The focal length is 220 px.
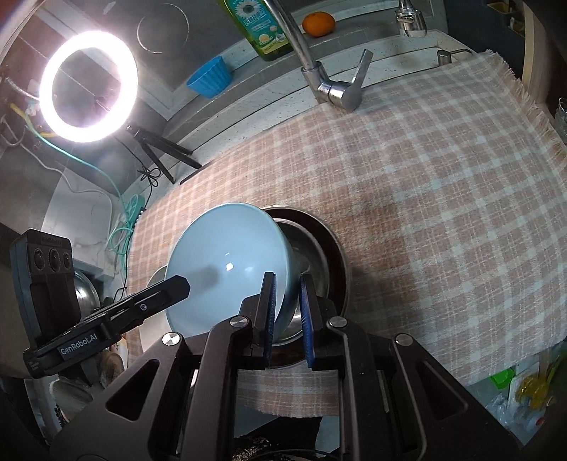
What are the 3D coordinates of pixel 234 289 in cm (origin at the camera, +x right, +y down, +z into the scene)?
(-4.0, 5.2, 16.6)

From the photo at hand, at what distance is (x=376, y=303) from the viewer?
7.49 inches

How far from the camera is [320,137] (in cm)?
29.9

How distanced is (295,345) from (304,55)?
35.4 cm

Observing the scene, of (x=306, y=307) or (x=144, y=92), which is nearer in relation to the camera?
(x=306, y=307)

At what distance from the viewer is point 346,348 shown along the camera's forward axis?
64 millimetres

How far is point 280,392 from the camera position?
19.6 centimetres

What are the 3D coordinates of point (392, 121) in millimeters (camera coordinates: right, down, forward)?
(150, -143, 251)

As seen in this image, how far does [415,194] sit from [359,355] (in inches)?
8.04

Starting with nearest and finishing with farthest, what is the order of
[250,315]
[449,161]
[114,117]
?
1. [250,315]
2. [449,161]
3. [114,117]

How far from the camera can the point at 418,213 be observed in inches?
7.88

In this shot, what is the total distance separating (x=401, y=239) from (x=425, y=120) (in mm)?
173

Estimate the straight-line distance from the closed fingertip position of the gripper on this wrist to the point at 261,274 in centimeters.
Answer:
3.5

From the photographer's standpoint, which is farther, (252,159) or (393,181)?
(252,159)

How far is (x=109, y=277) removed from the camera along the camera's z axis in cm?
56.6

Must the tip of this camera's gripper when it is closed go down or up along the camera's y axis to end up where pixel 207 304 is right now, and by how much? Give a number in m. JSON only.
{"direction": "down", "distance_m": 0.029}

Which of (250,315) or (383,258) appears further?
(383,258)

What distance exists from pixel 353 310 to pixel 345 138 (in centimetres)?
22.0

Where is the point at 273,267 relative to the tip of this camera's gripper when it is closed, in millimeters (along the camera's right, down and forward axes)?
(-9, -6, 20)

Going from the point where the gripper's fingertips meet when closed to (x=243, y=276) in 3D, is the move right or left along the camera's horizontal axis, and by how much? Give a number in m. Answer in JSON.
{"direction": "left", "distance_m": 0.033}

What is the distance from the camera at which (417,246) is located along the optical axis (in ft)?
0.62

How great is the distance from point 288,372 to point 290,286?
0.16 m

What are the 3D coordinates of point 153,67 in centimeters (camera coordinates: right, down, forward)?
(-36.9, -44.0, 41.2)

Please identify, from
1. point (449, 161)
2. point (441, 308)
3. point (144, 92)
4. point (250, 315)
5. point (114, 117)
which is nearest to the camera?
point (250, 315)

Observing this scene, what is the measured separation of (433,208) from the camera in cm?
19.3

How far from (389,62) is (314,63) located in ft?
0.73

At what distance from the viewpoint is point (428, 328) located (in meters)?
0.16
